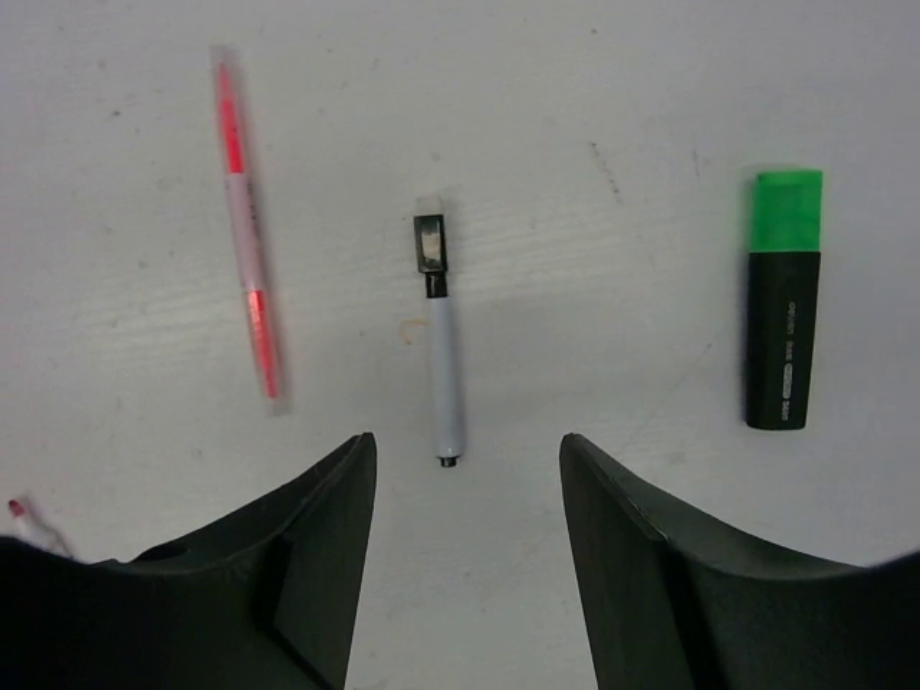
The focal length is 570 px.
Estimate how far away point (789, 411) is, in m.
0.23
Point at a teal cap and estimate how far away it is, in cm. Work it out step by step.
Position in the image: (787, 194)
Edges: (786, 171), (786, 250)
Span in pixels = 250 - 171 = 79 px
Physical span: about 3.1 cm
Distance from the camera = focal length * physical span / span in pixels = 570 * 3.1 / 79 = 22.4 cm
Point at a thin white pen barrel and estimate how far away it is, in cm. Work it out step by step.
Position in the image: (442, 338)
Edges: (440, 298), (451, 457)
Span in pixels = sqrt((451 - 440)^2 + (457 - 298)^2) = 159 px
Physical span: about 6.8 cm
Distance from the camera = focal length * physical span / span in pixels = 570 * 6.8 / 159 = 24.4 cm
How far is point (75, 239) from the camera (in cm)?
23.9
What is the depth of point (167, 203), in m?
0.24
